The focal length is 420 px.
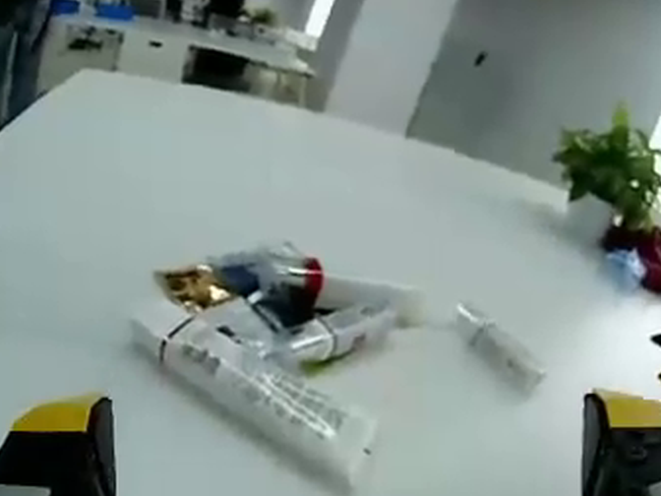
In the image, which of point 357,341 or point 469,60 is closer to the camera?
point 357,341

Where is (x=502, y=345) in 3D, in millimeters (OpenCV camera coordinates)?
(173, 100, 389)

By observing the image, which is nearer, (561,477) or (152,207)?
(561,477)

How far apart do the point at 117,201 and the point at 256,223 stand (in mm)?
171

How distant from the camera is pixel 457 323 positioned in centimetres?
43.7

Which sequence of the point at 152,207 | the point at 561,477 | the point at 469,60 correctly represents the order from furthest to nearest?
the point at 469,60
the point at 152,207
the point at 561,477

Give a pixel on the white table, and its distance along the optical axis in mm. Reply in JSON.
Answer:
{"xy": [120, 172], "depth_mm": 491}

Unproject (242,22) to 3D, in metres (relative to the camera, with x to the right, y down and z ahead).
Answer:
(-0.812, -2.045, 3.358)

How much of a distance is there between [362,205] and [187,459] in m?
0.505

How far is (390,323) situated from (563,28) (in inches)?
118.16

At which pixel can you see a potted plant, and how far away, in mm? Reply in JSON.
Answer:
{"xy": [616, 176], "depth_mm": 847}

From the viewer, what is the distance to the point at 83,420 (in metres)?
0.088

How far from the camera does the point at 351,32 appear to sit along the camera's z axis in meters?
2.512

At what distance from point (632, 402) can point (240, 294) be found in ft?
1.069

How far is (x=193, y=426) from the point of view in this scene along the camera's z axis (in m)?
0.240

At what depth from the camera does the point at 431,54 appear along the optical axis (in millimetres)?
2752

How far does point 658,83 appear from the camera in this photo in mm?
1765

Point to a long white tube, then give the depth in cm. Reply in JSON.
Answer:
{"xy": [258, 392], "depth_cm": 25.5}

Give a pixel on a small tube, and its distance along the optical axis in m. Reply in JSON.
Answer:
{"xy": [500, 345], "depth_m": 0.390}

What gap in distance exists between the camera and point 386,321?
366mm

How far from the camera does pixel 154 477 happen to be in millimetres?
198
